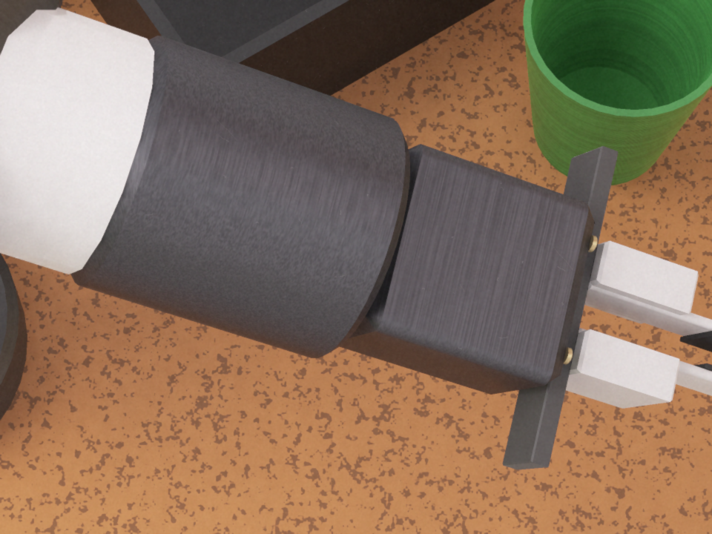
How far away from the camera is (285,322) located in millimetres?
580

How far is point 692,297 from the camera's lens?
62.9 centimetres

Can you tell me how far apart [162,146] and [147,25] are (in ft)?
1.016

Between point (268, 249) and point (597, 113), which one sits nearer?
point (268, 249)

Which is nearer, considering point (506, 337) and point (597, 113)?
point (506, 337)

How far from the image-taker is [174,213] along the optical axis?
55.6cm

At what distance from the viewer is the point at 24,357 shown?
0.859 m

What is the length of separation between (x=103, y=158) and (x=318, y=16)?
0.306 metres

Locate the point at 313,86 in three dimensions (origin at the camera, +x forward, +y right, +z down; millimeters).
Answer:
(896, -18, -76)

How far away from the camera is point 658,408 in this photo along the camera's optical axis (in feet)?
2.834

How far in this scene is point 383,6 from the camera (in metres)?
0.871

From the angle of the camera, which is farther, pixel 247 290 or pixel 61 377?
pixel 61 377

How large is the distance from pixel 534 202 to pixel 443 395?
26.8 centimetres

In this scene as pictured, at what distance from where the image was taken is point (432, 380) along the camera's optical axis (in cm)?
86.7

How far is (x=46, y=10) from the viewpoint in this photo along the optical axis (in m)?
0.565

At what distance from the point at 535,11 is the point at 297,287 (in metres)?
0.302

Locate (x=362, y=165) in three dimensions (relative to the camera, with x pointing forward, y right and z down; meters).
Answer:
(0.574, 0.002, -0.028)

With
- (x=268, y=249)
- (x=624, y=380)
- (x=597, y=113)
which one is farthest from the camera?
(x=597, y=113)

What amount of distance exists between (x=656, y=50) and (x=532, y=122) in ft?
0.197

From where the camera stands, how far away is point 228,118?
56.2 cm

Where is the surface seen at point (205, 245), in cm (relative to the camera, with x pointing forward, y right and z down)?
(56.1, -4.0, -0.6)

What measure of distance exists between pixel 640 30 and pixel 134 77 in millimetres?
380

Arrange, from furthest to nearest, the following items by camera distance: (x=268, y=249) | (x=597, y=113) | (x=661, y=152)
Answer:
1. (x=661, y=152)
2. (x=597, y=113)
3. (x=268, y=249)
